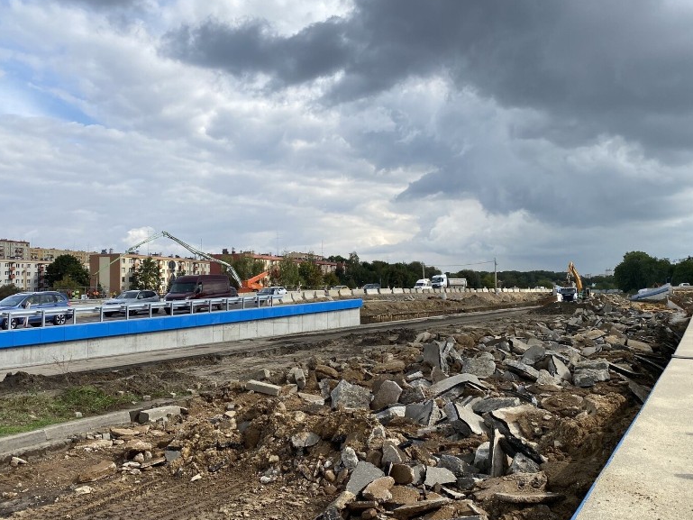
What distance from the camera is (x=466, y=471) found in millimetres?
6327

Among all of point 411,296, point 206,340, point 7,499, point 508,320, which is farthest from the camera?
point 411,296

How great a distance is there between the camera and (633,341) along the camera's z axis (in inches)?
699

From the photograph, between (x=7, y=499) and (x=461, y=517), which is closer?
(x=461, y=517)

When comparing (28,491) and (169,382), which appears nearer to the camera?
(28,491)

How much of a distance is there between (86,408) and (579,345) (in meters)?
14.1

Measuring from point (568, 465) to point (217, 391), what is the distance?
28.0 ft

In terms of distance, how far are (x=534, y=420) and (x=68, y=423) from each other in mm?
7786

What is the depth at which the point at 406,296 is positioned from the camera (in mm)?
60799

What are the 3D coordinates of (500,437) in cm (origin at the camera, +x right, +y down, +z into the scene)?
(186, 215, 670)

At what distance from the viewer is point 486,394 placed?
9907 mm

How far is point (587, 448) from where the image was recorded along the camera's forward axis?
676 cm

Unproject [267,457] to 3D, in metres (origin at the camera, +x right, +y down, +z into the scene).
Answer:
(-1.06, 2.65, 7.44)

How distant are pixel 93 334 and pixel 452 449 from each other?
55.8 feet

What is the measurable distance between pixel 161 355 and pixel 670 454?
749 inches

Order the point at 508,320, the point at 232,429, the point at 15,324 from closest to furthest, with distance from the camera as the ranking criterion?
1. the point at 232,429
2. the point at 15,324
3. the point at 508,320

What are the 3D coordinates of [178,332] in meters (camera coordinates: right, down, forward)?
(-7.31, 3.20, 24.32)

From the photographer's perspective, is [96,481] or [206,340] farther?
[206,340]

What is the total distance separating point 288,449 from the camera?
7455mm

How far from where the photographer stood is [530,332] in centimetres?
2089

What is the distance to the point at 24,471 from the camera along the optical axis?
25.5ft

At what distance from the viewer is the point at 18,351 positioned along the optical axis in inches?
715

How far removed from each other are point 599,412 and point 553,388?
226 cm
